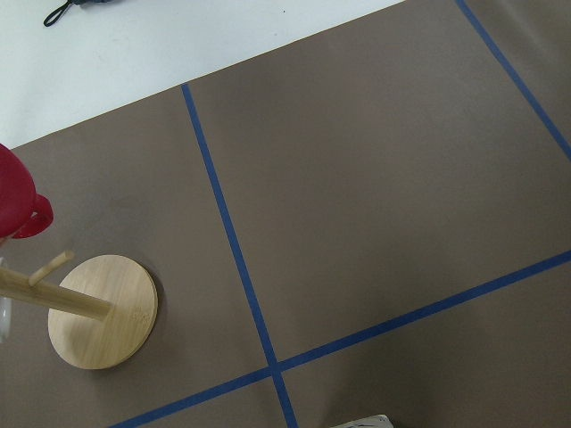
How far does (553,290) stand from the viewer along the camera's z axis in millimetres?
428

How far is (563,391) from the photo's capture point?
395mm

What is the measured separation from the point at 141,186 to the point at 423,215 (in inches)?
13.72

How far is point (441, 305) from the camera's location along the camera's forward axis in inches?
17.21

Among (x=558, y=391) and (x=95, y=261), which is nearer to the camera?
(x=558, y=391)

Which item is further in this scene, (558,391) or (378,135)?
(378,135)

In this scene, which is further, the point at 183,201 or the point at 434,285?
the point at 183,201

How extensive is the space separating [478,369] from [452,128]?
0.28 metres

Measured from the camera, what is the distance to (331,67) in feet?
1.84

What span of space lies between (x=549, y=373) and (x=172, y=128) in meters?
0.51

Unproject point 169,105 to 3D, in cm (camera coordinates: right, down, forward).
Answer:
(-16.0, -15.3, 57.2)

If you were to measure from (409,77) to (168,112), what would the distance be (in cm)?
32.6

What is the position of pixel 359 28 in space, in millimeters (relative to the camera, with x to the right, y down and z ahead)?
(103, -261, 578)

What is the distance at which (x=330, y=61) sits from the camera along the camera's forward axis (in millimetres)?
564

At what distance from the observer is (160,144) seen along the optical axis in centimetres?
55.1

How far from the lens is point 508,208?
464mm

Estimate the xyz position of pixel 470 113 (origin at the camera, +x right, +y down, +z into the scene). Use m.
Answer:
(0.227, -0.127, 0.511)

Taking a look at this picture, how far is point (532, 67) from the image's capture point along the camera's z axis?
52.3cm

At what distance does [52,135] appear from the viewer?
1.901 feet

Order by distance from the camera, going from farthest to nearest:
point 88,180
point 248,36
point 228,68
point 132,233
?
point 248,36
point 228,68
point 88,180
point 132,233

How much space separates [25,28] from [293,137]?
64.0 cm

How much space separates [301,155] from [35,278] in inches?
12.38

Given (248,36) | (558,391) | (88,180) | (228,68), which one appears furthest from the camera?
(248,36)
